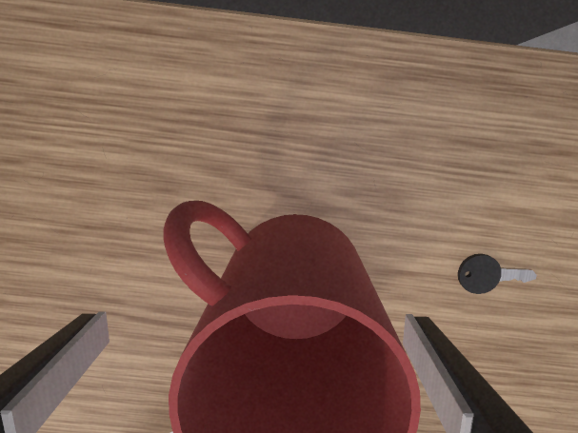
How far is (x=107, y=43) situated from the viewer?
0.206 meters

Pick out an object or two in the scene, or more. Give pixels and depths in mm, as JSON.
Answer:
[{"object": "mug", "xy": [286, 346], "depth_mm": 230}, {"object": "key", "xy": [488, 273], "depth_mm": 227}]

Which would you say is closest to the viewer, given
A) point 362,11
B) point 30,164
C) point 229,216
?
point 229,216

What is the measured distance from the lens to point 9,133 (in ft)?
0.716

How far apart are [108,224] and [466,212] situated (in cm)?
21.6

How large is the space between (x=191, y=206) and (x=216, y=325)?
0.203 feet

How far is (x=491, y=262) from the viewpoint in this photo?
226mm

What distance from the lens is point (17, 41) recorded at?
207 millimetres

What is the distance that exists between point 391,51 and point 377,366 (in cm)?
16.2

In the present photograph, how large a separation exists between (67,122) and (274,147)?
0.393 feet

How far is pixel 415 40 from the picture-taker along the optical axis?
0.202 m

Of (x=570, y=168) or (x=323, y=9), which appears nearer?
(x=570, y=168)

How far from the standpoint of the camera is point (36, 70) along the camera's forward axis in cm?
21.0

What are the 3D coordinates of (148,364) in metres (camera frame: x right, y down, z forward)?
(-0.094, 0.099, 0.251)

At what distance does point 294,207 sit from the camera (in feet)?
0.736

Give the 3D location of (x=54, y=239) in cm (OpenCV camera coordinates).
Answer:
(-14.4, 1.4, 23.2)

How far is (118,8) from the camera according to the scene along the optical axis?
0.201m

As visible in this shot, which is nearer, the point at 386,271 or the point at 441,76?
the point at 441,76
